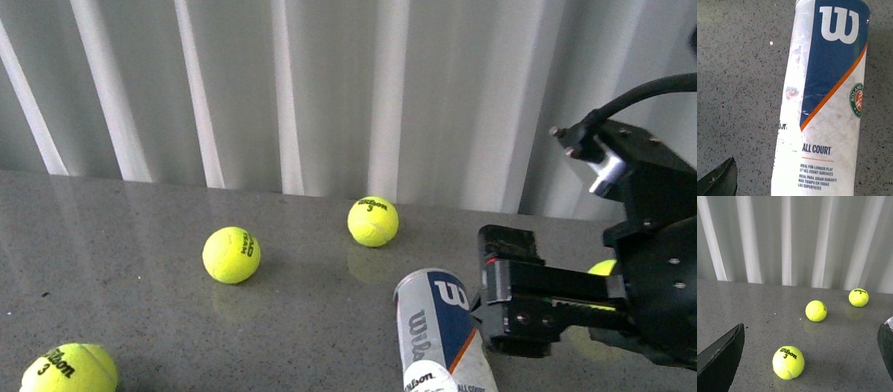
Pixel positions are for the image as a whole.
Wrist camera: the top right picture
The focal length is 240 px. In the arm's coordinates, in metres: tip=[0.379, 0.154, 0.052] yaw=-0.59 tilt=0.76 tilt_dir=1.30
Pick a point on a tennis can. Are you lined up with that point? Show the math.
Tennis can: at (823, 104)
Spot straight below the gripper: (853, 161)
Gap right in the picture ≈ -0.021 m
Gap up in the picture ≈ 0.045 m
Picture right, in the arm's axes = (cos(yaw), sin(yaw)) = (cos(-0.59), sin(-0.59)) = (0.831, -0.556)
Picture up, in the arm's axes = (-sin(yaw), cos(yaw)) = (0.556, 0.831)
Move = gap right × picture right + gap up × picture up = -0.021 × (0.831, -0.556) + 0.045 × (0.556, 0.831) = (0.008, 0.049) m
Target = tip + move = (0.379, 0.154) + (0.008, 0.049) = (0.387, 0.203) m
Distance to move = √(0.008² + 0.049²) = 0.050 m
Lined up (within 0.02 m)? 0.050 ≥ 0.02, so no
